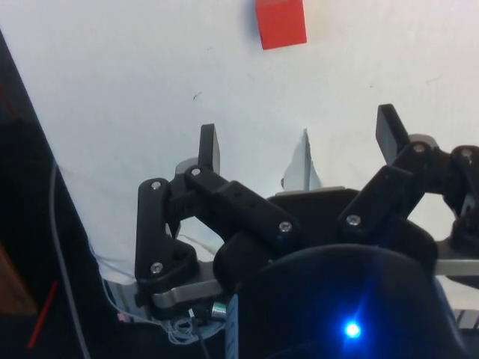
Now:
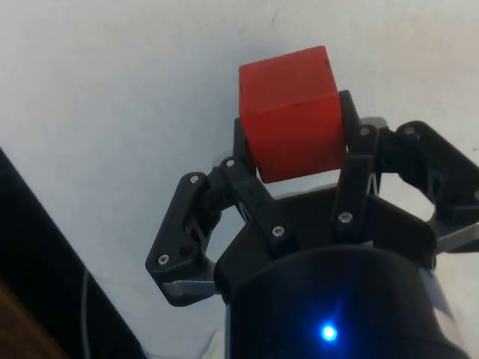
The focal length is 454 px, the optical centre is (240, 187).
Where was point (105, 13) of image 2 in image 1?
out of view
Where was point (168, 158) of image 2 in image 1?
[149, 69]
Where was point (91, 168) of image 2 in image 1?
[82, 72]
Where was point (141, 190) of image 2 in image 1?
[121, 96]
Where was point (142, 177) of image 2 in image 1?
[124, 84]
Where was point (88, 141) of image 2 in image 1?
[84, 47]
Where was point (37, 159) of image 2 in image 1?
[36, 58]
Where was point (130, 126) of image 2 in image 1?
[122, 37]
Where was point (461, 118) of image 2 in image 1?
[364, 61]
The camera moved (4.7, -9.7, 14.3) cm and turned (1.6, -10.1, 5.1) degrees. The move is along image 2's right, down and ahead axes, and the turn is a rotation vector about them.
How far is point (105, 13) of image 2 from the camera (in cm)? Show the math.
In image 1: out of view, so can't triangulate
Depth ≈ 36.4 cm
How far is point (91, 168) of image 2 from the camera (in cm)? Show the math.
In image 1: (82, 72)
Lens distortion: small
With the camera's turn undone = (82, 72) rotated by (-1.6, 10.1, -5.1) degrees = (160, 101)
Disparity in x = 160 − 91 = 69 px
Pixels from centre = 160 − 240 = -80 px
Depth = (focal length × move right − pixels from centre × move ahead) ÷ disparity = (454 × 4.7 − (-80) × 14.3) ÷ 69 = (2133.8 − (-1144)) ÷ 69 = 3277.8 ÷ 69 = 47.5 cm
